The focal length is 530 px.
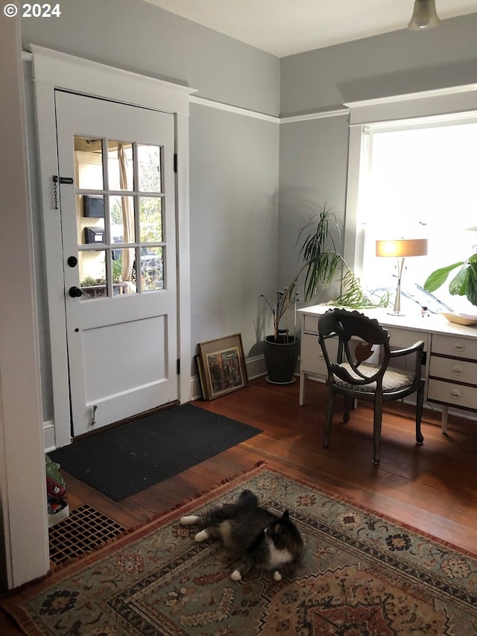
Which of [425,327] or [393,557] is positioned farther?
[425,327]

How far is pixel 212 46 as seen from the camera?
370 centimetres

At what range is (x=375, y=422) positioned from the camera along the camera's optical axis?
2955 millimetres

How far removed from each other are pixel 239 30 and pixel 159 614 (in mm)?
3582

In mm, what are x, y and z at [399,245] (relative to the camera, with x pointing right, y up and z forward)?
(1052, 473, 3453)

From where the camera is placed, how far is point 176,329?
377 cm

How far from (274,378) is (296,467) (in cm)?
144

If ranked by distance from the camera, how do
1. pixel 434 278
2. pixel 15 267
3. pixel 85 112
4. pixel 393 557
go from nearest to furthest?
pixel 15 267 → pixel 393 557 → pixel 85 112 → pixel 434 278

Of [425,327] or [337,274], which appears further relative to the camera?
[337,274]

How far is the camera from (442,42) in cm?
347

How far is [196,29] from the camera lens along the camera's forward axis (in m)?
3.56

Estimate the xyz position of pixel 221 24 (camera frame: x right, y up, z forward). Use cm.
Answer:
(-11, 199, 358)

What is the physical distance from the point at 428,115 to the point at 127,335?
99.2 inches

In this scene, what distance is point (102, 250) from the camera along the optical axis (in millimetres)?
3213

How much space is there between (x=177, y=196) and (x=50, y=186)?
0.95 metres

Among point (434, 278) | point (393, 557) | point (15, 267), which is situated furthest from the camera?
point (434, 278)

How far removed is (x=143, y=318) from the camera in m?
3.54

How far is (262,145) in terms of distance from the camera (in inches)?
167

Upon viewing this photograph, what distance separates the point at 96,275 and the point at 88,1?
1.53 m

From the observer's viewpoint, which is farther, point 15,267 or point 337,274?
point 337,274

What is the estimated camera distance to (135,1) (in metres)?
3.15

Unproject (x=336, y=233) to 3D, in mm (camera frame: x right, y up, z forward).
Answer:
(775, 666, 4168)

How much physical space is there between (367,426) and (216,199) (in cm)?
195
